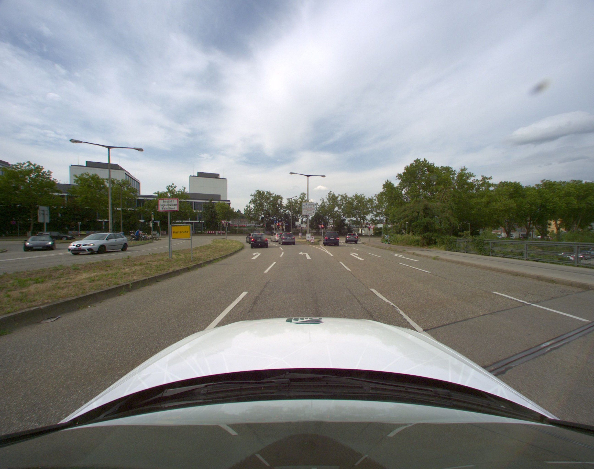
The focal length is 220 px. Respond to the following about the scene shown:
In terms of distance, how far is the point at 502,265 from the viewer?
33.8 feet

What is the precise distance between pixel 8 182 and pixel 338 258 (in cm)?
6306

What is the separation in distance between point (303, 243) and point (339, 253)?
14091 millimetres

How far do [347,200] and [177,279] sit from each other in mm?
69798

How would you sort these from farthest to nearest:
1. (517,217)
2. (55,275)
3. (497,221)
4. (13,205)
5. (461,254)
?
1. (517,217)
2. (497,221)
3. (13,205)
4. (461,254)
5. (55,275)

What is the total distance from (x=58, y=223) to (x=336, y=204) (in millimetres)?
67502

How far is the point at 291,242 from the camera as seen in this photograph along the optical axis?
27467 mm

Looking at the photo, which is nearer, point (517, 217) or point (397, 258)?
point (397, 258)

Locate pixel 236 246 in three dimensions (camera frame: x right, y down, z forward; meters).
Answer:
(-6.48, 1.29, 22.31)

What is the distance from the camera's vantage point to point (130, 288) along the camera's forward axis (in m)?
5.97

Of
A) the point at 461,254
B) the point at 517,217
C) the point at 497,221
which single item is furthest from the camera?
the point at 517,217

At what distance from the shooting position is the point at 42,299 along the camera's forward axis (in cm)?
431

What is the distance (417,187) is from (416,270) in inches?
2074

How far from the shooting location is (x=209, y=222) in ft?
196

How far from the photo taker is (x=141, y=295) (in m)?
5.41

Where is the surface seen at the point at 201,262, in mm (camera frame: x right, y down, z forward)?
(-4674, 1353, 10428)

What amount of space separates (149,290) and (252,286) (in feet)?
8.78

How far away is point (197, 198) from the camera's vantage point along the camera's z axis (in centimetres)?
7624

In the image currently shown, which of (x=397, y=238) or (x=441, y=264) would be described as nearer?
(x=441, y=264)

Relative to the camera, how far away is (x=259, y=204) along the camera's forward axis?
207 ft

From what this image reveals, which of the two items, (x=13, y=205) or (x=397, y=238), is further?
(x=13, y=205)

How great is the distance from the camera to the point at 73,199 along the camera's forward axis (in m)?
46.7

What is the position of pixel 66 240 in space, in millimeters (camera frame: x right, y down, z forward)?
(-34896, 1036, 33095)
